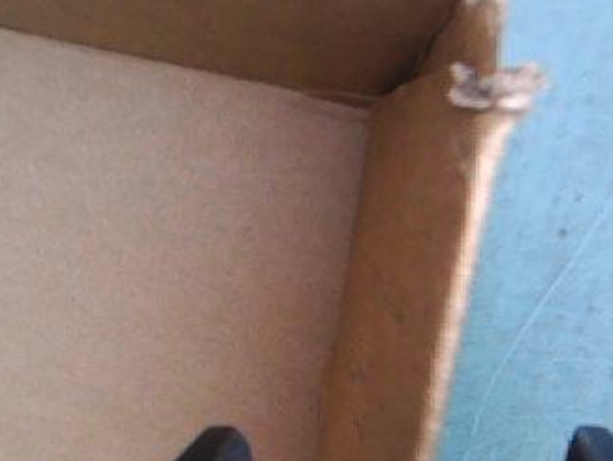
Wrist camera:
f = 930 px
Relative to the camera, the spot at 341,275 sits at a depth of 22.3 centimeters.
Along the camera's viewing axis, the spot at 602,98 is 22.3 centimeters out.
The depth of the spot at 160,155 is 22.1 centimeters.
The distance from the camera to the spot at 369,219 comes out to 20.3 centimeters.
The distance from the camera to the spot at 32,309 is 22.2 centimeters.
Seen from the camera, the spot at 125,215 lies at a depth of 22.1 centimeters.
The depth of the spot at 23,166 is 22.0 centimeters.
